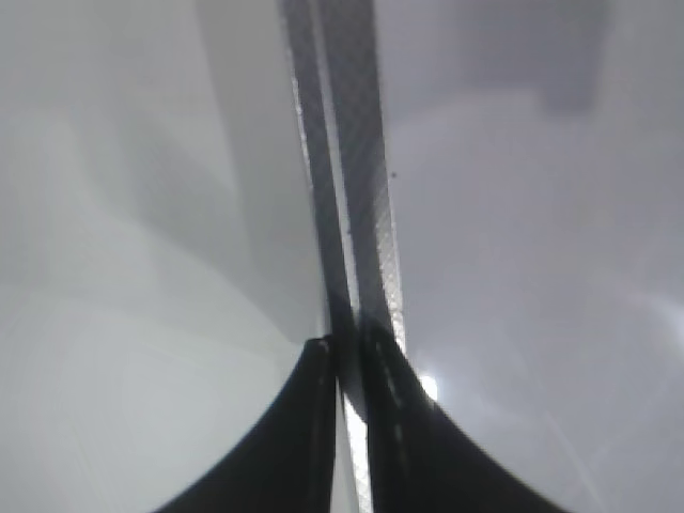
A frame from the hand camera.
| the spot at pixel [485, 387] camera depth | 7 inches |
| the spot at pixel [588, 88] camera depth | 5 inches |
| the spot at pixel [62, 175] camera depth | 6 inches |
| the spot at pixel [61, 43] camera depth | 5 inches |
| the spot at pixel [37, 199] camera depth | 6 inches |
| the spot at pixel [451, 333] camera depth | 6 inches |
